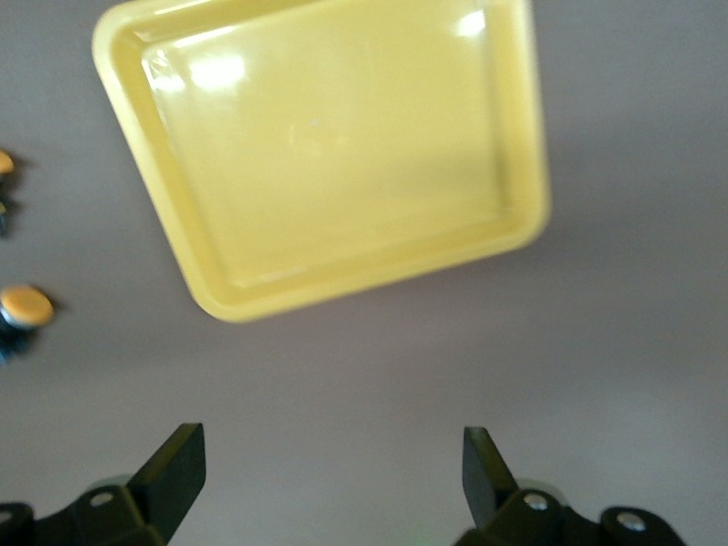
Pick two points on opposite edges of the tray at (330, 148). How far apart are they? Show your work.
Real size ≈ 35.0 cm
Opposite edges: (138, 166), (542, 128)
Size in pixels = √((542 − 138)² + (166 − 128)²) = 406 px
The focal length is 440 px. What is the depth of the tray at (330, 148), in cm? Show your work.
Distance from the camera = focal length × real size ÷ size in pixels = 440 × 35.0 ÷ 406 = 37.9 cm
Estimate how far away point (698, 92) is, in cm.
40.6
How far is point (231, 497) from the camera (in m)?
0.517
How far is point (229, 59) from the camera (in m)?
0.366
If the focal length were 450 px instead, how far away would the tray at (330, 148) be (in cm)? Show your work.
Distance from the camera = focal length × real size ÷ size in pixels = 450 × 35.0 ÷ 406 = 38.8 cm
